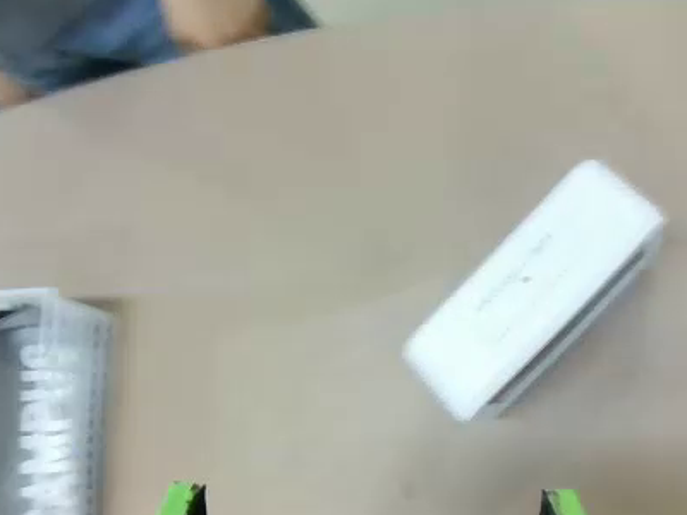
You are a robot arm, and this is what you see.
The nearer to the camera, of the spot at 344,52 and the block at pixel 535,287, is the block at pixel 535,287.
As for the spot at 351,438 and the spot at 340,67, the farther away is the spot at 340,67.
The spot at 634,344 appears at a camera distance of 31 cm.
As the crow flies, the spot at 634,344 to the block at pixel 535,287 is 9 cm.
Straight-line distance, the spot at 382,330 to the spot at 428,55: 19 cm.
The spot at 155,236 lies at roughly 46 cm from the camera.
